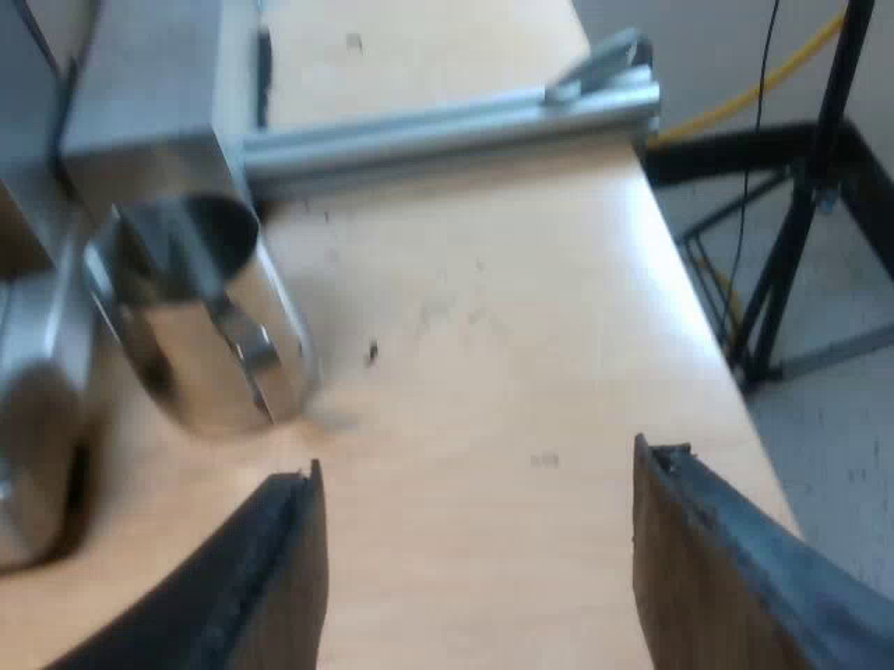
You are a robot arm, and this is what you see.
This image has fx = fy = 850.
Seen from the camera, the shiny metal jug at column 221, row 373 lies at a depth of 14.2 in.
